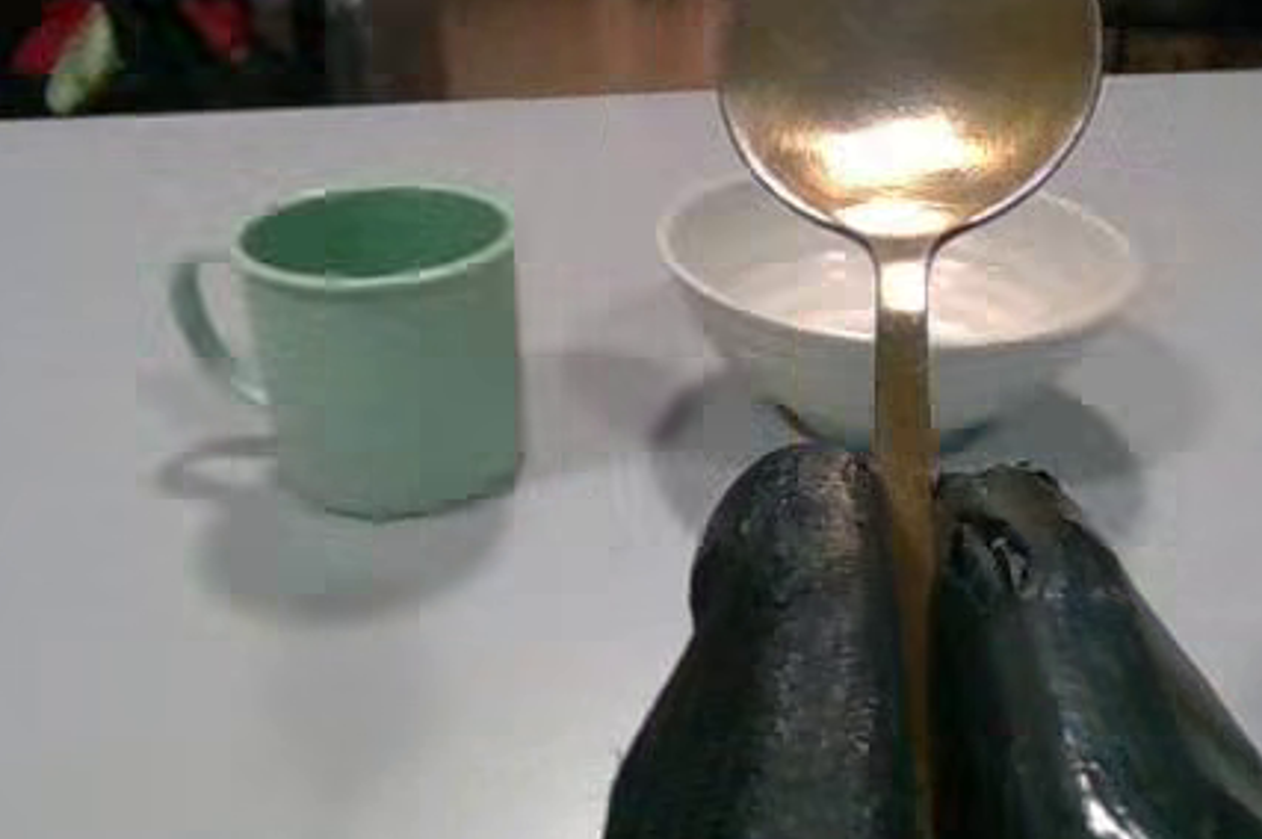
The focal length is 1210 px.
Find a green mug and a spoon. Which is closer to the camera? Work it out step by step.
Green mug: at (388, 344), depth ≈ 33.6 cm
Spoon: at (908, 84), depth ≈ 13.3 cm
Comparison: 13.3 < 33.6
Closer to the camera: spoon
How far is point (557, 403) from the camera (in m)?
0.43
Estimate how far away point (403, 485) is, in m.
0.36
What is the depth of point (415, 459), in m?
0.36
